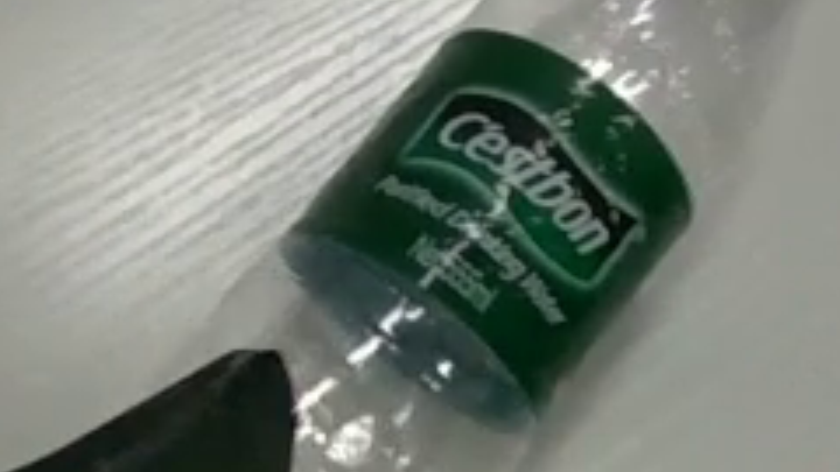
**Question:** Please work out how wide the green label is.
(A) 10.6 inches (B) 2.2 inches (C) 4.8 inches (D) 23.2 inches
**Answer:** B

